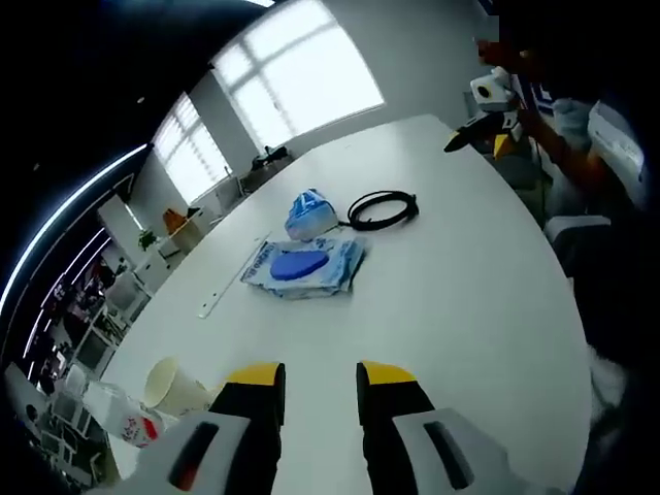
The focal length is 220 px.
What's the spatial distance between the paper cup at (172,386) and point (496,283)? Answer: 357 mm
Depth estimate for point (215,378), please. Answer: 252 mm
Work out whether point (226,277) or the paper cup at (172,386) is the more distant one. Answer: point (226,277)
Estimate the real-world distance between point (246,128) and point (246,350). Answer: 3046 mm
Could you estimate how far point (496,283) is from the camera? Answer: 184 mm
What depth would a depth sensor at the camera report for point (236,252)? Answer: 584 mm
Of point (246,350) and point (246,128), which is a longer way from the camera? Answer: point (246,128)
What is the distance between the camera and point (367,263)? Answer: 307 mm
